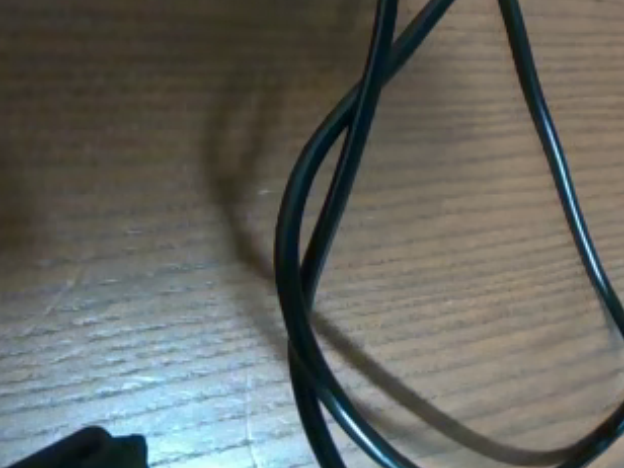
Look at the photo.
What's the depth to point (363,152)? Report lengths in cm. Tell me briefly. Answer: I'd estimate 16.2 centimeters.
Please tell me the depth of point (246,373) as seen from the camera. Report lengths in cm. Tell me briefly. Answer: 15.6 centimeters or so.
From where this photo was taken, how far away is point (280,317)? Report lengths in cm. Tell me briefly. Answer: Estimated at 15.8 centimeters.
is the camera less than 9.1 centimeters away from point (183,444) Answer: Nope
